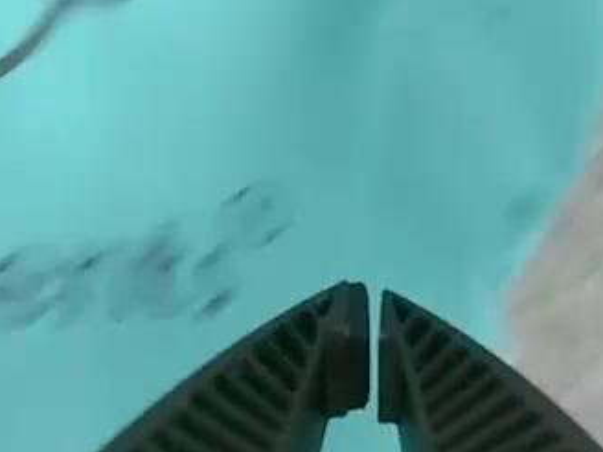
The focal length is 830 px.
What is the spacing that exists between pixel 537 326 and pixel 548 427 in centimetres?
16.1

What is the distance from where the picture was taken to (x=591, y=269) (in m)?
0.252

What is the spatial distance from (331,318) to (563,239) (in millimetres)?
148

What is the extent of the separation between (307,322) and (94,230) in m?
0.067

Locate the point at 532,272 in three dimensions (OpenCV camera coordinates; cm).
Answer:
(7.1, 1.5, 25.0)

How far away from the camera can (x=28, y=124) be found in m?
0.171

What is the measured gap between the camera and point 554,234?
249 millimetres

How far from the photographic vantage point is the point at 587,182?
249 mm

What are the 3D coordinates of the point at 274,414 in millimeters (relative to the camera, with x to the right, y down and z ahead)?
(-3, 23, 106)

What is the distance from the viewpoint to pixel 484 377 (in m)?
0.109

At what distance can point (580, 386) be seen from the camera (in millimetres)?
257

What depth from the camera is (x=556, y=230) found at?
0.818 feet

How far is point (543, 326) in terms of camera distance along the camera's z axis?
0.253 m

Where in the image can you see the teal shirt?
(245, 98)
